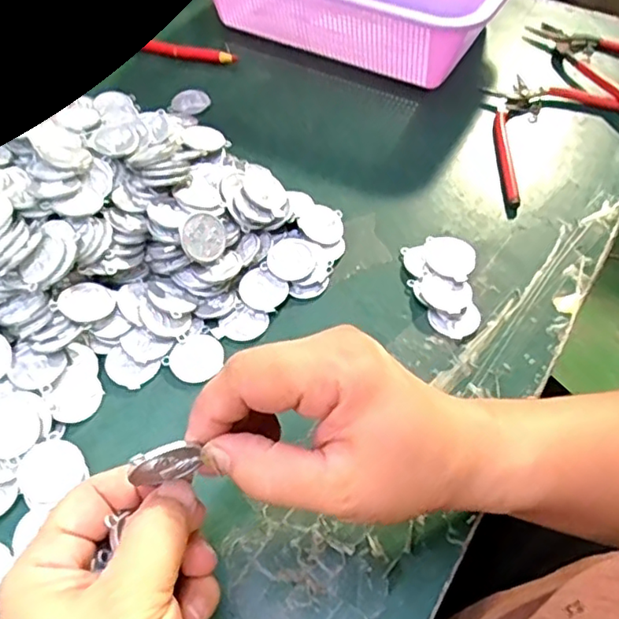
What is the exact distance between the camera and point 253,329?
35.4 cm

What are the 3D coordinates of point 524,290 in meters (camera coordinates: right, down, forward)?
(0.132, -0.012, 0.372)

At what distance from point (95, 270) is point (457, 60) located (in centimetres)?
31.6

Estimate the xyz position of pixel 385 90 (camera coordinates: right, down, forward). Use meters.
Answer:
(0.062, -0.180, 0.495)

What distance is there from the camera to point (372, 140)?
45.2cm

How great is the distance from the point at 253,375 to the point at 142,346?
15.0 centimetres

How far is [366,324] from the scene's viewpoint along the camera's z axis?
35.9 centimetres

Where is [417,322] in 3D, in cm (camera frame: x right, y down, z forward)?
(6.4, 0.8, 35.8)

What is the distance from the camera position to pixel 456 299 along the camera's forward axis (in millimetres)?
360

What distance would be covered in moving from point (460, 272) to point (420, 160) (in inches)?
4.51

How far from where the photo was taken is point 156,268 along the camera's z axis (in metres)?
0.361

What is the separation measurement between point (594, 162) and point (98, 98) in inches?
15.05

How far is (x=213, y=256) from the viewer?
0.357 m

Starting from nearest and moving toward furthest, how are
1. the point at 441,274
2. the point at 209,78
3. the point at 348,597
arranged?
the point at 348,597 → the point at 441,274 → the point at 209,78

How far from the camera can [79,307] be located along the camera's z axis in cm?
33.2

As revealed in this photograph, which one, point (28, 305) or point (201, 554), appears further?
point (28, 305)

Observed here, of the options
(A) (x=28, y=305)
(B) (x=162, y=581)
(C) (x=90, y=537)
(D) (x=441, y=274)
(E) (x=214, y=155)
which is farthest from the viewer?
(E) (x=214, y=155)

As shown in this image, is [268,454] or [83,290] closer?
[268,454]

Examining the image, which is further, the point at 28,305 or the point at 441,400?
the point at 28,305

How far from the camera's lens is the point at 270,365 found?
0.210 metres

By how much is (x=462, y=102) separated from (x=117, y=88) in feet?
0.921

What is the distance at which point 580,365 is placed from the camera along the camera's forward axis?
122.4cm

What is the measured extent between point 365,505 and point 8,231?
0.840 feet
